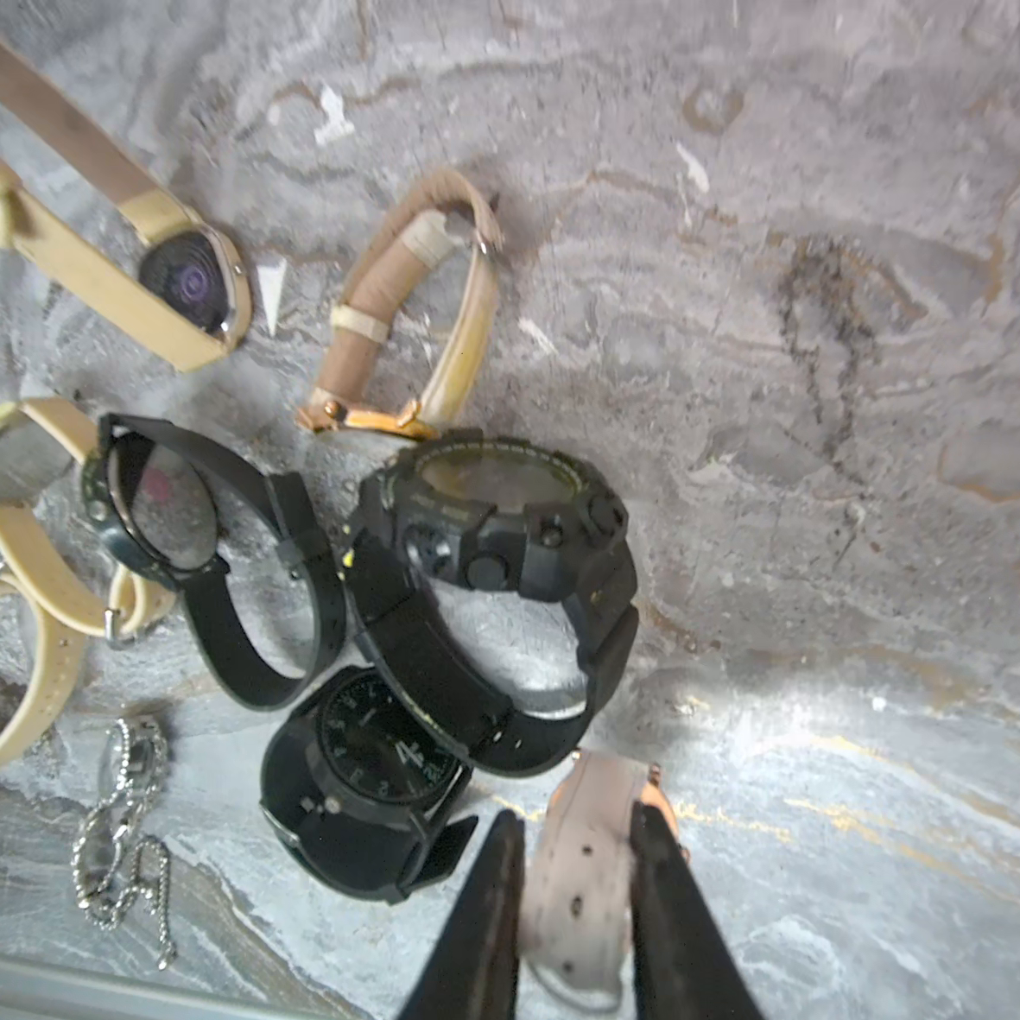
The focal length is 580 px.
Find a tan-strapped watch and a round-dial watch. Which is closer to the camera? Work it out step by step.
Tan-strapped watch: at (181, 311), depth ≈ 17.6 cm
Round-dial watch: at (360, 782), depth ≈ 14.4 cm
Comparison: 14.4 < 17.6
Closer: round-dial watch
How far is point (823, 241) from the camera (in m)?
0.143
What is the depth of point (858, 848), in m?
0.154
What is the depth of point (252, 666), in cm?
17.7
